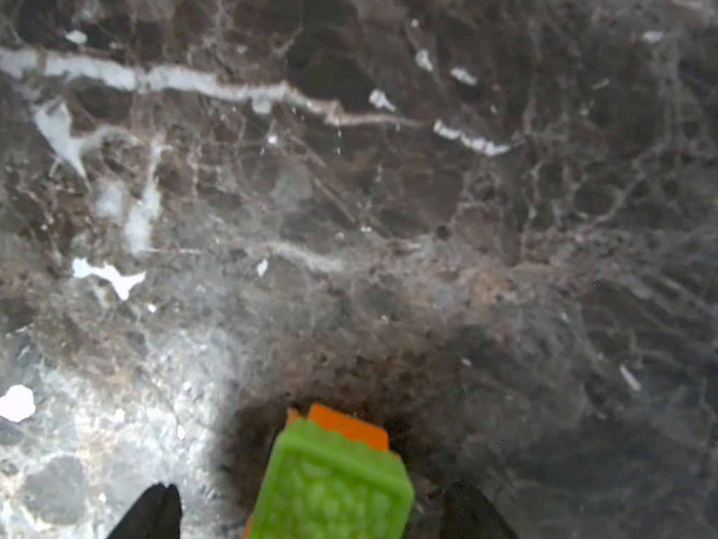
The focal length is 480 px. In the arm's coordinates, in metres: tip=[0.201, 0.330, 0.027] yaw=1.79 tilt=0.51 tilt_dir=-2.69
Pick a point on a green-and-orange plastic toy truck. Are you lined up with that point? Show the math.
Green-and-orange plastic toy truck: pixel (318, 530)
Spot straight below the gripper: (306, 502)
Error right in the image ≈ 0.003 m
Error up in the image ≈ 0.001 m
Image right, in the arm's axes = (cos(yaw), sin(yaw)) = (cos(1.79), sin(1.79)) = (-0.217, 0.976)
Image up, in the arm's axes = (-sin(yaw), cos(yaw)) = (-0.976, -0.217)
Move = error right × image right + error up × image up = 0.003 × (-0.217, 0.976) + 0.001 × (-0.976, -0.217) = (-0.002, 0.003) m
New position = tip + move = (0.201, 0.330) + (-0.002, 0.003) = (0.199, 0.333) m
Distance to move = √((-0.002)² + 0.003²) = 0.004 m
Lined up (within 0.02 m)? 0.004 < 0.02, so yes
